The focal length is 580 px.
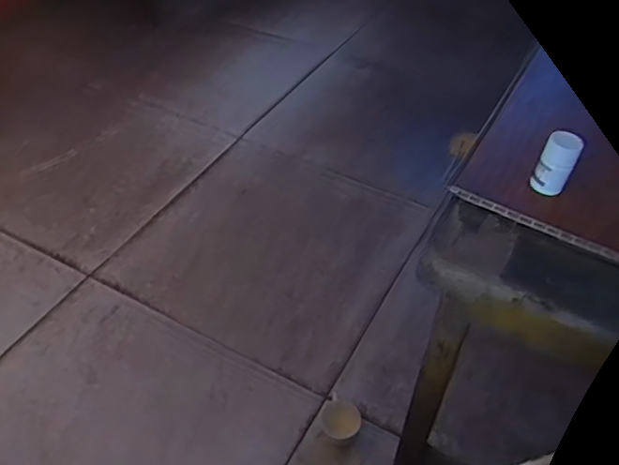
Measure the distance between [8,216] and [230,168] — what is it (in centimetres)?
54.5

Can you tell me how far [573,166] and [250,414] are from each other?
0.757 m

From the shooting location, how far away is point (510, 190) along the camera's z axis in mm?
478

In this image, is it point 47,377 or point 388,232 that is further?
point 388,232

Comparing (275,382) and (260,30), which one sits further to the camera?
(260,30)

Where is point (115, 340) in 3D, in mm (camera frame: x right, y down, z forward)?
(-390, 218, 1169)

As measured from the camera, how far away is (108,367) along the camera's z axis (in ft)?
3.653

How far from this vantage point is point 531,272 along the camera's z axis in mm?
444

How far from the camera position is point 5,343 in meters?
1.199

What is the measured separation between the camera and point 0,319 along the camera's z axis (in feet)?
4.057

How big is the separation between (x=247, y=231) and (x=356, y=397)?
0.464 m

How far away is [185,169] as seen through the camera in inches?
62.18

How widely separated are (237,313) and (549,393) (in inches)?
25.19

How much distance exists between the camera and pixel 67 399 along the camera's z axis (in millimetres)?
1070

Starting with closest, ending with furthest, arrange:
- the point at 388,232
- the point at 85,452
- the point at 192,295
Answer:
the point at 85,452 → the point at 192,295 → the point at 388,232

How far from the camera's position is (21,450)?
40.11 inches

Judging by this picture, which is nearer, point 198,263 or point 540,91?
point 540,91

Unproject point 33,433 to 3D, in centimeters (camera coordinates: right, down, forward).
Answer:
(-49.3, 35.9, 103.7)

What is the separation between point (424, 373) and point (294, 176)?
85.4 centimetres

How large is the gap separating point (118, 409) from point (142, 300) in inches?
10.83

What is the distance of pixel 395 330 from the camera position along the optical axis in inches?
45.13

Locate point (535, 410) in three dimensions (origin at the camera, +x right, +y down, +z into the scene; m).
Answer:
(0.414, 0.326, 1.066)

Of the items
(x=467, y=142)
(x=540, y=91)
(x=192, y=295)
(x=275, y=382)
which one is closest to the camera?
(x=540, y=91)
